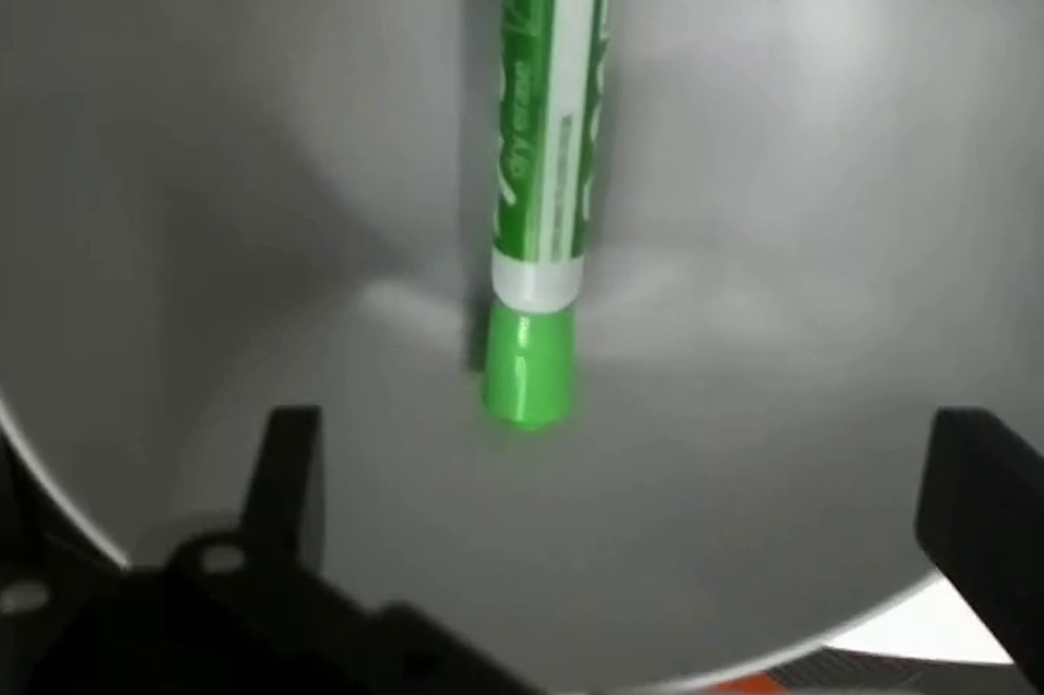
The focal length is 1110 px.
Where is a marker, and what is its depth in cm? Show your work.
Location: (553, 99)
Edges: (500, 95), (600, 104)
Apparent size = √((600 - 500)² + (104 - 95)²) = 100 px
Actual size ≈ 1.7 cm
Depth = focal length × actual size / apparent size = 1110 × 1.7 / 100 = 18.9 cm
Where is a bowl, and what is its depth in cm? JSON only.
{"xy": [888, 231], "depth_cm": 19.8}
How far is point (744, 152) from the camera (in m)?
0.21
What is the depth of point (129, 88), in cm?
17.3
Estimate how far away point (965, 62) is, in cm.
17.9
